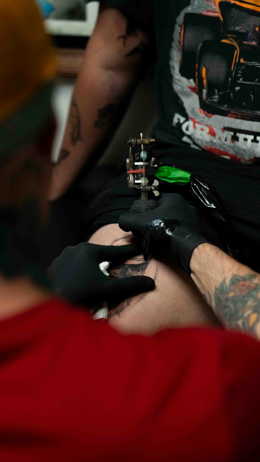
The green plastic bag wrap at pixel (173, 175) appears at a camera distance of 84.0cm.
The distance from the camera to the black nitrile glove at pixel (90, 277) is 72.5cm.
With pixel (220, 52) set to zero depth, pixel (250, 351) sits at -36.4cm.
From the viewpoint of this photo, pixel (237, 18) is 85.5cm away.
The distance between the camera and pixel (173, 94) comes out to 96.0cm.
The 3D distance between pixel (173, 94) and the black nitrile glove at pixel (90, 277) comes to 41.4cm.
